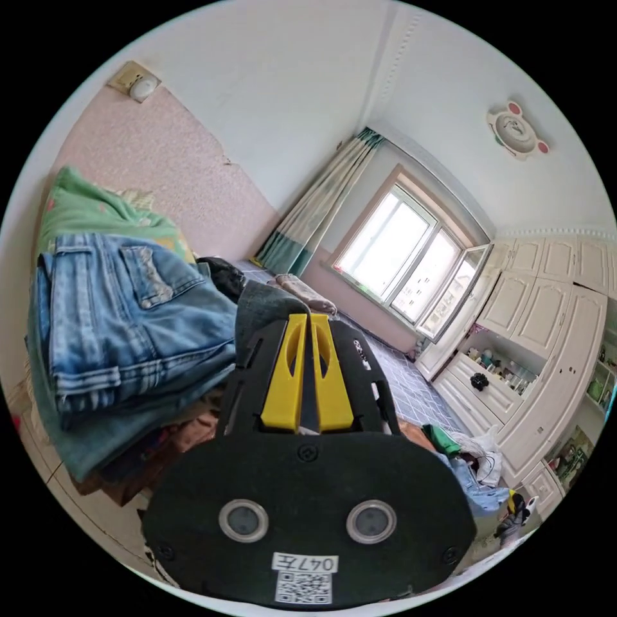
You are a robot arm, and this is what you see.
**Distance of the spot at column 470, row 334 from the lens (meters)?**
approx. 3.223 m

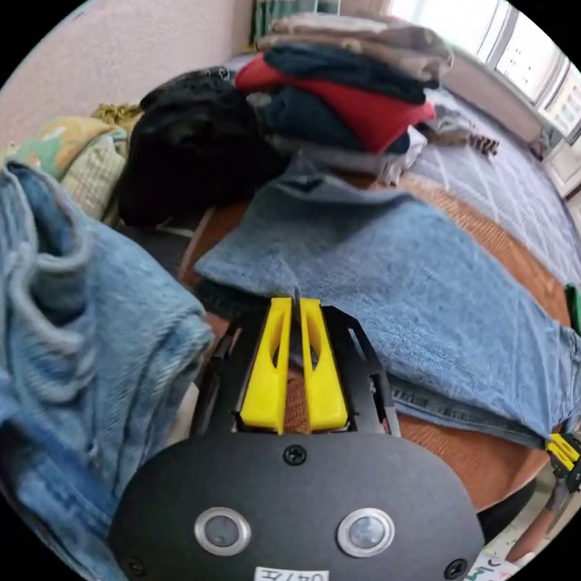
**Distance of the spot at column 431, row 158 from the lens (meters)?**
approx. 0.641 m

